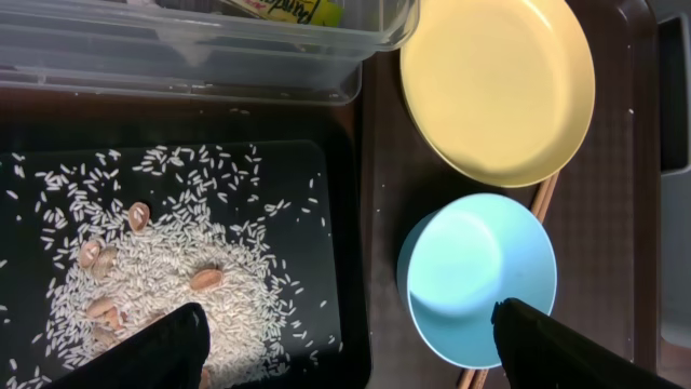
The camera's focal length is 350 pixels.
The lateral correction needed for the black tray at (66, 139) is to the left.
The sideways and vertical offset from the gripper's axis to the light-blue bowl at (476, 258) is 10.6 centimetres to the right and 10.2 centimetres down.
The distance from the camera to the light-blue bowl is 28.8 centimetres.
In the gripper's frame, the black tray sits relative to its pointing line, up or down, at 0.9 centimetres up.
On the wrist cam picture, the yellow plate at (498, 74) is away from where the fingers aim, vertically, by 3.3 centimetres up.
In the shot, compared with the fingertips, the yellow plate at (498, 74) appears higher.
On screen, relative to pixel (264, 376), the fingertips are higher.
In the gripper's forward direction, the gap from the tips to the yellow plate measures 24.7 centimetres.
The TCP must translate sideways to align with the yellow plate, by 13.0 centimetres to the right.
